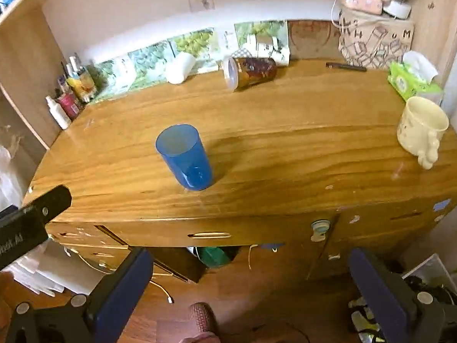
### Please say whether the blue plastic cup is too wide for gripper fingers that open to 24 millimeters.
Yes

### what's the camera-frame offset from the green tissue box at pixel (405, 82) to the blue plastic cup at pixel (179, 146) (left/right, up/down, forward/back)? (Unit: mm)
left: 461, down: 181, back: 120

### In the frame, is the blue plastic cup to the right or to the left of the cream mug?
left

